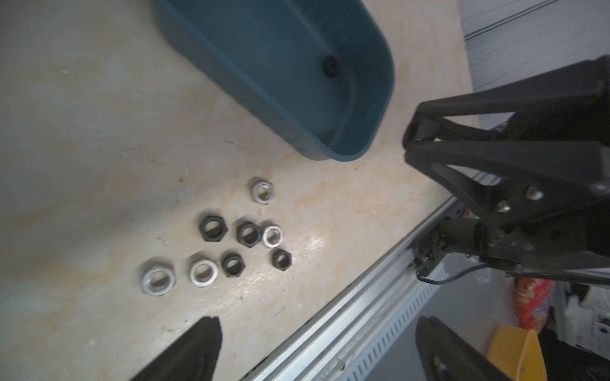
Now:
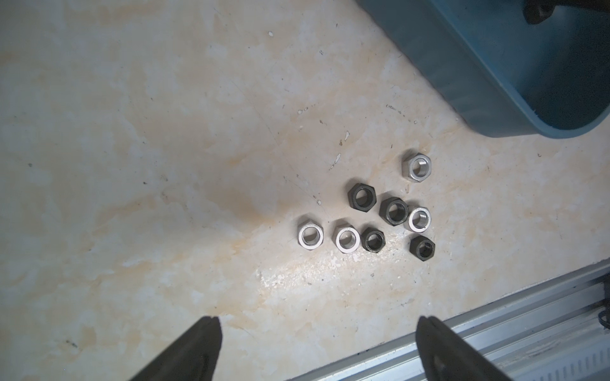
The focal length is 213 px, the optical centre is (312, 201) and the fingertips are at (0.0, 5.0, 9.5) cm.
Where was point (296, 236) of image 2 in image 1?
[140, 285]
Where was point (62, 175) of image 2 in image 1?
out of view
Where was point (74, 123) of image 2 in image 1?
out of view
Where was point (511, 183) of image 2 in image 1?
[341, 192]
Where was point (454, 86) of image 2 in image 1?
[276, 125]
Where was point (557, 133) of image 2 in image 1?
[344, 158]
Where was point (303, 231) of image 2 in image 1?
[149, 278]
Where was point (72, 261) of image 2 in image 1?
out of view
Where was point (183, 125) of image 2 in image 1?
out of view
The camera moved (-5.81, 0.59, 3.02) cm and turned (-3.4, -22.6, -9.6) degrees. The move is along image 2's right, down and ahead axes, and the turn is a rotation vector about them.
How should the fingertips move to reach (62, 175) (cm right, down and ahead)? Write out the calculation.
Same point in image 1: out of view, so can't triangulate
Depth ≈ 17.3 cm
Right of the camera = (x − centre x) × depth ÷ focal length = (62 − 312) × 17.3 ÷ 213 = -20.3 cm
Down from the camera = (y − centre y) × depth ÷ focal length = (175 − 201) × 17.3 ÷ 213 = -2.1 cm
Offset = (right, down, depth) − fingertips = (-20.3, -2.1, 17.3) − (0.0, 5.0, 9.5) = (-20.3, -7.1, 7.8) cm
Between the fingers? no
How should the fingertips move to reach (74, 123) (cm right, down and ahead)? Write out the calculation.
Same point in image 1: out of view, so can't triangulate
Depth ≈ 17.0 cm
Right of the camera ≈ -19.0 cm
Down from the camera ≈ -5.9 cm
Offset = (right, down, depth) − fingertips = (-19.0, -5.9, 17.0) − (0.0, 5.0, 9.5) = (-19.0, -10.9, 7.5) cm
Between the fingers? no
